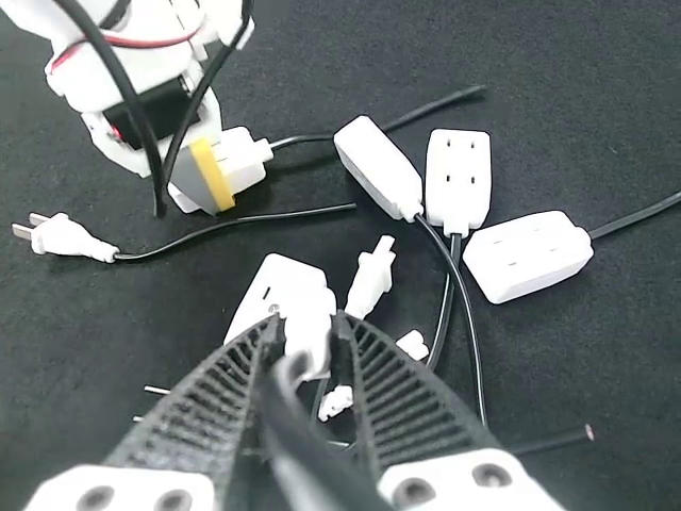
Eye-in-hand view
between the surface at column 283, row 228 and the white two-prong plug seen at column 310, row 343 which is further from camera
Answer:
It's the surface at column 283, row 228.
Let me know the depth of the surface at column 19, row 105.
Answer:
Maybe 30.4 cm.
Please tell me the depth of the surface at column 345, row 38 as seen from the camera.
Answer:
Around 30.4 cm.
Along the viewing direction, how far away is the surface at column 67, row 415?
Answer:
I'd estimate 21.0 cm.
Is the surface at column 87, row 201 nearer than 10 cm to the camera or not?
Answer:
Nope
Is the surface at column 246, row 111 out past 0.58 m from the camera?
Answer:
Nope
